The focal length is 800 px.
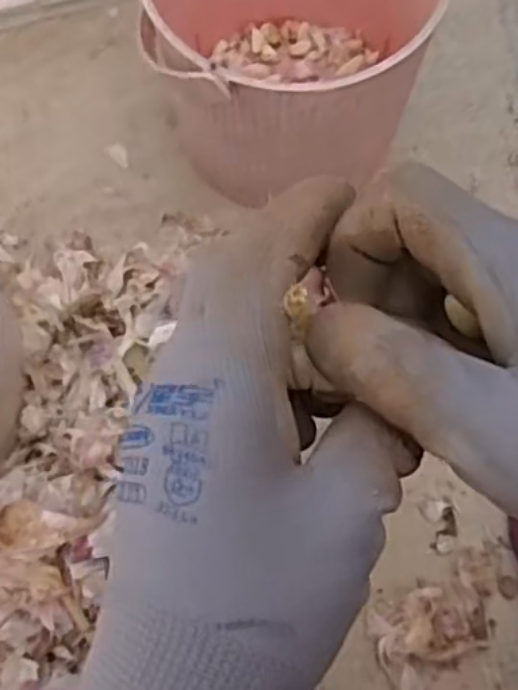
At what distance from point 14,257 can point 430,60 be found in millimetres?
498

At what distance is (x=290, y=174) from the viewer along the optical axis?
700 mm

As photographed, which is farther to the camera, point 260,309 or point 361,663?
point 361,663

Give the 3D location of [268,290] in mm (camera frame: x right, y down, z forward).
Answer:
(2, -14, 207)

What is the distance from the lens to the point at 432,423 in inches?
7.86

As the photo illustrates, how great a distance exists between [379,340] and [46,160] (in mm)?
698

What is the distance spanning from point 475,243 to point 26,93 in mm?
756

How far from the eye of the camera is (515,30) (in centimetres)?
89.2

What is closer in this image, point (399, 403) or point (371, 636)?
point (399, 403)

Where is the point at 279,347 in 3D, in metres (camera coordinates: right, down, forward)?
(0.005, 0.001, 0.205)

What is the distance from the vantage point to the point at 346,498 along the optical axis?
20.2cm

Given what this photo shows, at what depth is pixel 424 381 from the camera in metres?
0.198

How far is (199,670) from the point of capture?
186 millimetres

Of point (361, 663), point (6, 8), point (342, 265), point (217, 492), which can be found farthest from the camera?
point (6, 8)

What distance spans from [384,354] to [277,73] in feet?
2.320

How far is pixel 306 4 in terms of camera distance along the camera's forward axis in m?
0.826

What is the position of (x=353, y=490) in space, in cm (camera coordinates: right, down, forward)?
(2.4, 3.6, 20.4)

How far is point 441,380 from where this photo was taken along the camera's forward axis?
19.7 centimetres

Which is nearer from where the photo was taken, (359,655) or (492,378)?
(492,378)

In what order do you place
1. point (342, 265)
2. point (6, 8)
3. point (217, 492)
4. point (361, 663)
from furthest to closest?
point (6, 8)
point (361, 663)
point (342, 265)
point (217, 492)

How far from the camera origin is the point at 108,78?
86.4 cm

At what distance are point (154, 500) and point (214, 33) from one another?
0.752m

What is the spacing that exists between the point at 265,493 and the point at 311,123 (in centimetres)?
47.5
